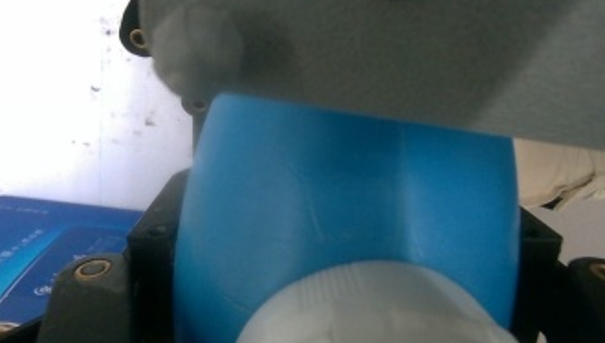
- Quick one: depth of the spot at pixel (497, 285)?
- About 74 mm from the camera.
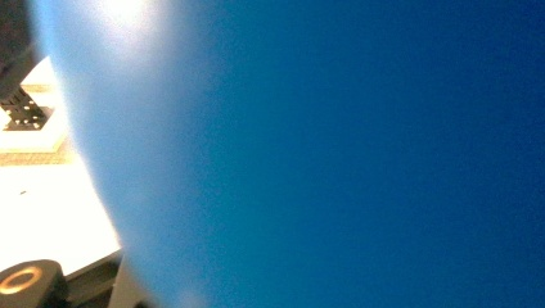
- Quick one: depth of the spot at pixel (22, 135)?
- About 375 mm from the camera.
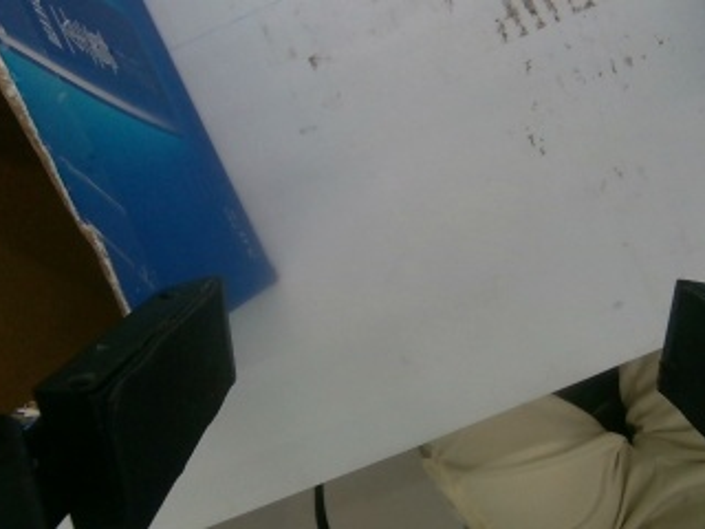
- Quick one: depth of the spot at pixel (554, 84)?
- About 286 mm from the camera.
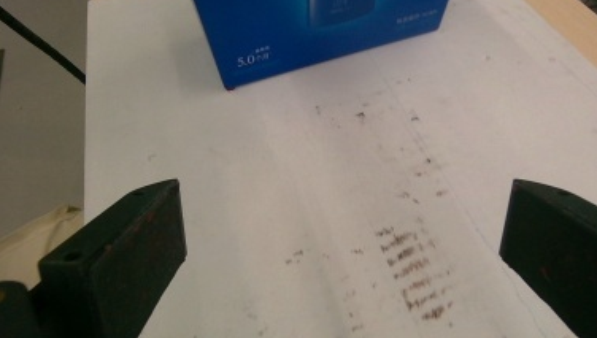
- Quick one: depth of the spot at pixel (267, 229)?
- About 273 mm from the camera.
